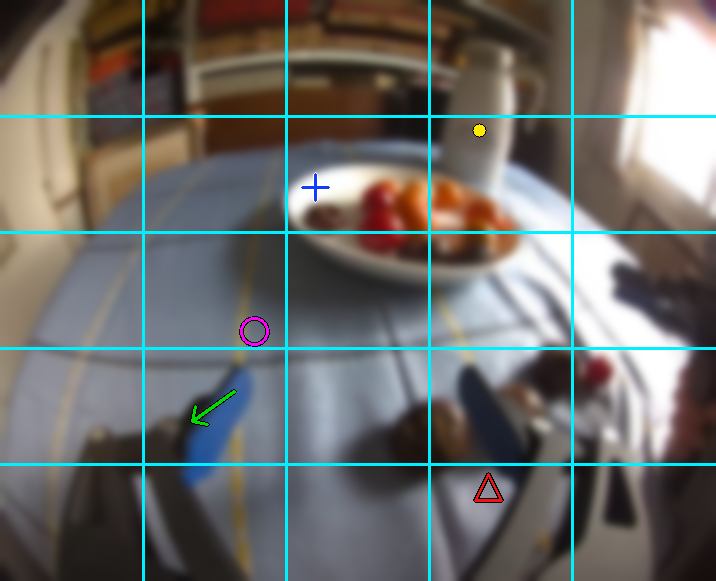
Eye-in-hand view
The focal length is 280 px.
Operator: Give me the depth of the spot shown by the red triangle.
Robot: Roughly 11.2 cm.
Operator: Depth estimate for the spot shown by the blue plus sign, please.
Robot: Roughly 31.7 cm.
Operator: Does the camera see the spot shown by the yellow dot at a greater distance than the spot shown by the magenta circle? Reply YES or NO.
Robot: YES.
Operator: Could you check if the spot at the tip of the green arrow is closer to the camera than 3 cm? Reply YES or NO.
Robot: NO.
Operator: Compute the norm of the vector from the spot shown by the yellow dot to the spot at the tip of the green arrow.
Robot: Roughly 53.7 cm.
